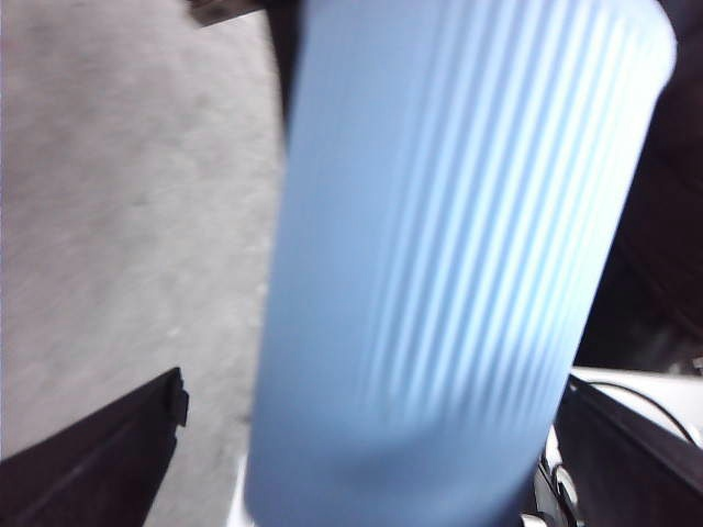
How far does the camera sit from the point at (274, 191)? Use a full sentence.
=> From the lens, the point at (274, 191) is about 45.4 centimetres away.
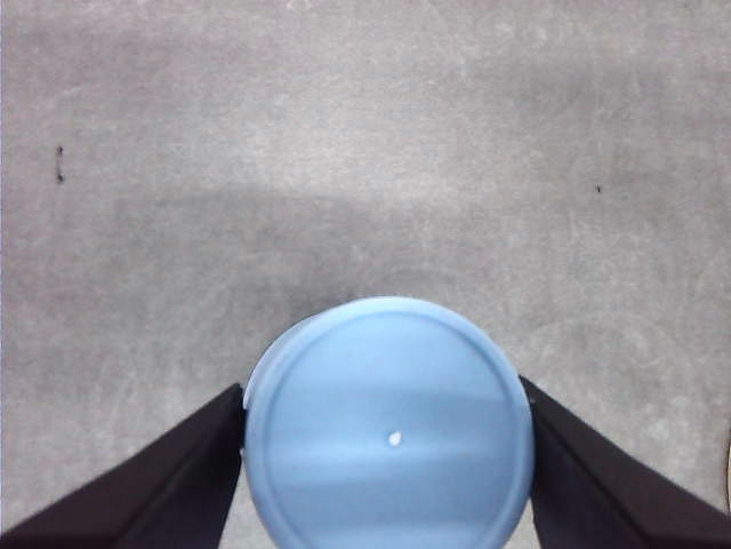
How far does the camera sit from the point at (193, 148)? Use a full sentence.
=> From the lens, the point at (193, 148) is about 21.8 centimetres away.
